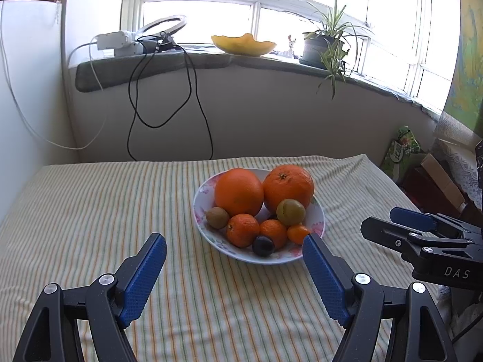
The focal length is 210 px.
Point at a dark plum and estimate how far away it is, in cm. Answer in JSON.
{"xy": [262, 245], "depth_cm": 21.8}
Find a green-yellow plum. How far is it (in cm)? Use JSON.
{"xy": [291, 211], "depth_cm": 24.0}
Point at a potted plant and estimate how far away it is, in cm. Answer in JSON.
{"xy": [326, 44], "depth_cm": 46.8}
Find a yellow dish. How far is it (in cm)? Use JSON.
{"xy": [244, 43], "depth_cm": 45.9}
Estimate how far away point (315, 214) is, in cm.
28.0
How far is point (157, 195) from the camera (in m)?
0.318
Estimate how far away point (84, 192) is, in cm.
30.0
